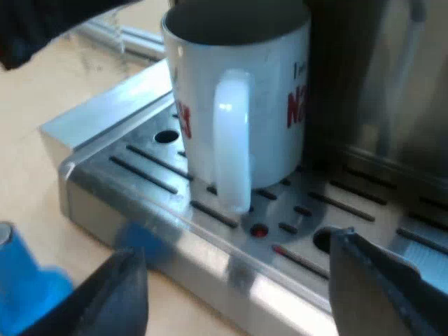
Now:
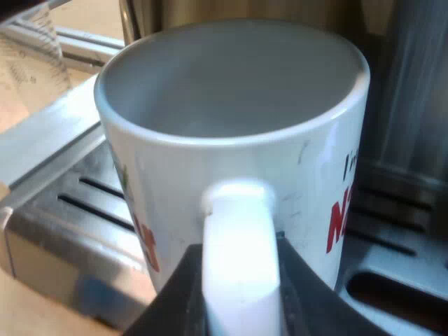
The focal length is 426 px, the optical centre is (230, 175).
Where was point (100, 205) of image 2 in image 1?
[141, 167]
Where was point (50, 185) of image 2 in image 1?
[104, 149]
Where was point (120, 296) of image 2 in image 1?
[147, 232]
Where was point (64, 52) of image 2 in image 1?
[126, 48]
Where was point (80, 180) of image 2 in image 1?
[127, 147]
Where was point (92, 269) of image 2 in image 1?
[129, 212]
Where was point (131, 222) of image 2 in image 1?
[162, 181]
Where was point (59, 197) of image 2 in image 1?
[110, 158]
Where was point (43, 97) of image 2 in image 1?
[106, 83]
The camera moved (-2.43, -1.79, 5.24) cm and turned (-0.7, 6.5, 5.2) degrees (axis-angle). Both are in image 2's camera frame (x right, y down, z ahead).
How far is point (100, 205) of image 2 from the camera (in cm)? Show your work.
Same point in image 1: (141, 167)
Lens distortion: small
With the camera's turn undone = (141, 167) rotated by (0.7, -6.5, -5.2) degrees = (89, 172)
Shift in y = 172 − 205 = -33 px
Pixels from centre = 172 − 175 = -3 px
Depth = (focal length × move down − pixels from centre × move ahead) ÷ shift = (426 × (-1.79) − (-3) × 5.24) ÷ (-33) = (-762.54 − (-15.72)) ÷ (-33) = -746.82 ÷ (-33) = 22.6 cm
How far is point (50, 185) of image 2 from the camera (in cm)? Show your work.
Same point in image 1: (104, 149)
Lens distortion: small
With the camera's turn undone = (104, 149) rotated by (0.7, -6.5, -5.2) degrees = (47, 157)
Shift in y = 157 − 185 = -28 px
Pixels from centre = 157 − 175 = -18 px
Depth = (focal length × move down − pixels from centre × move ahead) ÷ shift = (426 × (-1.79) − (-18) × 5.24) ÷ (-28) = (-762.54 − (-94.32)) ÷ (-28) = -668.22 ÷ (-28) = 23.9 cm
